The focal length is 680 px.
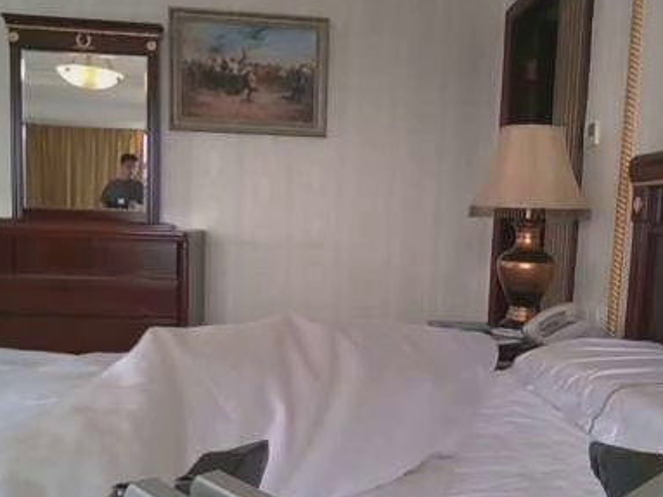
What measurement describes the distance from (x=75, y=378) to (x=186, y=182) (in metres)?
2.282

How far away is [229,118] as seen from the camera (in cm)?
358.7

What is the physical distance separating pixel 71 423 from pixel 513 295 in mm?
2135

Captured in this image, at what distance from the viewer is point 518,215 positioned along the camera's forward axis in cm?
239.7

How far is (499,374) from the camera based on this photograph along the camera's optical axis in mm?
1734

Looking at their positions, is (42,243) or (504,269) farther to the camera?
(42,243)

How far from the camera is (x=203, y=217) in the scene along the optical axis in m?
3.613

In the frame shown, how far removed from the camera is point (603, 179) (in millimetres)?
2268

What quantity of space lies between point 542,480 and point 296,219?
8.841 feet

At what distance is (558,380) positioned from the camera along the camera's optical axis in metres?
1.462

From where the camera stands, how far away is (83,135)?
3550 millimetres

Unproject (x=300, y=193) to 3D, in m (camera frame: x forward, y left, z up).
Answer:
(3.619, 0.155, 0.284)

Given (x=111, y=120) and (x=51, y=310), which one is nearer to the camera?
(x=51, y=310)

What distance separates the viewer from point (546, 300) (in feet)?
8.559

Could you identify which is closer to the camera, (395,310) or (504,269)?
(504,269)

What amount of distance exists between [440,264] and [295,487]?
3.139 meters

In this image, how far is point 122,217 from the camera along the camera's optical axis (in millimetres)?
3580

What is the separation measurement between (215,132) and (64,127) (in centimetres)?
72.8

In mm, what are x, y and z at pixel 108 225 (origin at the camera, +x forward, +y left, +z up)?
(3313, 1038, 99)

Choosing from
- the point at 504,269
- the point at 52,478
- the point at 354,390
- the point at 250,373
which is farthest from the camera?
the point at 504,269

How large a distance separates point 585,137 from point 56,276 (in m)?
2.327

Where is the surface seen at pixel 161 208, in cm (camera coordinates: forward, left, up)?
(360.4, 86.0, 19.7)

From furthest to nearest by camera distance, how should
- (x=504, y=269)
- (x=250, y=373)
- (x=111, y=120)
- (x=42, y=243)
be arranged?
(x=111, y=120), (x=42, y=243), (x=504, y=269), (x=250, y=373)
